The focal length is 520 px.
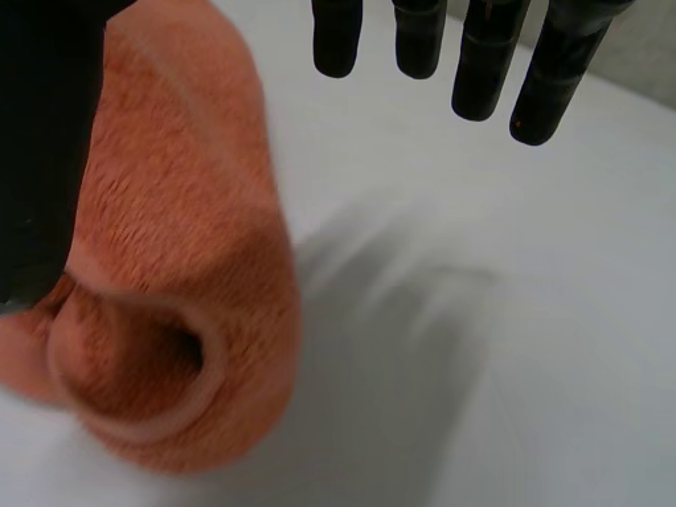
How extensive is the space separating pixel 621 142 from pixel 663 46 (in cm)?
21.6

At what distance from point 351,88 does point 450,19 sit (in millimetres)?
352

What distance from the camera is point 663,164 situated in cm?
45.6

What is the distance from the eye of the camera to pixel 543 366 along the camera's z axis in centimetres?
22.8

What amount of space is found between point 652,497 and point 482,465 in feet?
0.222

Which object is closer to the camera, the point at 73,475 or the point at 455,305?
the point at 73,475

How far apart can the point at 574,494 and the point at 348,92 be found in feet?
1.003

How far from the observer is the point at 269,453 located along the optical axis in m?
0.169

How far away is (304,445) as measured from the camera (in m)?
0.173

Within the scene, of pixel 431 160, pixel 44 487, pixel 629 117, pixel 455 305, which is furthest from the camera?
pixel 629 117

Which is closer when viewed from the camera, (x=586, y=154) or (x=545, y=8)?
(x=586, y=154)

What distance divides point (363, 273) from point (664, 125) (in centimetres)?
47.6

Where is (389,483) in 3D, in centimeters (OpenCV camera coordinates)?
(1.7, 7.6, 17.2)

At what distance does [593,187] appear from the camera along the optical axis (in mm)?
380

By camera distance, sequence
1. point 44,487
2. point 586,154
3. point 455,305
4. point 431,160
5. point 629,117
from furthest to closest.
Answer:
1. point 629,117
2. point 586,154
3. point 431,160
4. point 455,305
5. point 44,487

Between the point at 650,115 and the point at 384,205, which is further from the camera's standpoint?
the point at 650,115

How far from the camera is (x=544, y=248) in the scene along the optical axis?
29.9 cm

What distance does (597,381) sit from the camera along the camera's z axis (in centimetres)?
22.9

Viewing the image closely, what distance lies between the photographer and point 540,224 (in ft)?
1.047

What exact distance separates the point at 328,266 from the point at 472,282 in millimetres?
73

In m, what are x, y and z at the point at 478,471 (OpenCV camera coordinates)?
(0.048, 0.076, 0.181)

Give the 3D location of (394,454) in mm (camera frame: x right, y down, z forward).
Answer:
(19, 69, 178)

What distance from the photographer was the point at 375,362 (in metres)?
0.205
